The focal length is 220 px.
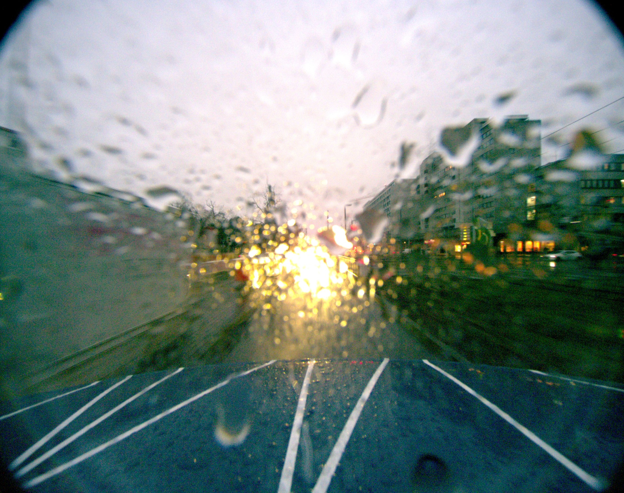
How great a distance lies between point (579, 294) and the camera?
8.03 metres

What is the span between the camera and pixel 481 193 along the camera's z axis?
62300 mm

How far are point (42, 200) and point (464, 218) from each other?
270 feet

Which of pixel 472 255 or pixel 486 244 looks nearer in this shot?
pixel 486 244

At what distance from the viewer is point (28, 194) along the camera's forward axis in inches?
522

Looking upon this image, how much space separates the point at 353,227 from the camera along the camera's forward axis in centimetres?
2767

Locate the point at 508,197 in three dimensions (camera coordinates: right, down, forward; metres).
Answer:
(50.82, -13.51, 57.02)

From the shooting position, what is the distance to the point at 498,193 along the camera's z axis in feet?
187

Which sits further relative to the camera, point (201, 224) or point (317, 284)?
point (317, 284)

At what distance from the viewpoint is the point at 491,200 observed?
5854 cm

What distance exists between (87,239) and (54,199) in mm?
32440

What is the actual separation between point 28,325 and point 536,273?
22231 millimetres

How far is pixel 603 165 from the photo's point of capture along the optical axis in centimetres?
4572

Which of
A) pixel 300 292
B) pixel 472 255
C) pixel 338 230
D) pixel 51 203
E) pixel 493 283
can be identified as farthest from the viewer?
pixel 472 255

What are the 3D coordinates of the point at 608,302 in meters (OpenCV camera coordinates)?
(9.15, 1.65, 6.78)

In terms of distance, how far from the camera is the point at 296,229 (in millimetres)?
76787

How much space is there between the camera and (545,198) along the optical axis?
5237 cm

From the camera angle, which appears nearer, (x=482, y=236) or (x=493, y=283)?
(x=493, y=283)

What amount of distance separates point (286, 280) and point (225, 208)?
6902 millimetres

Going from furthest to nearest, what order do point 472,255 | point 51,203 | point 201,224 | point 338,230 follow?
1. point 472,255
2. point 338,230
3. point 51,203
4. point 201,224

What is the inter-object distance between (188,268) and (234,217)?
166 cm

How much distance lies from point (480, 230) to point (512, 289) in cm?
4056

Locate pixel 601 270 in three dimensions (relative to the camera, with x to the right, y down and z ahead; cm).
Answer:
(1977, 145, 1505)
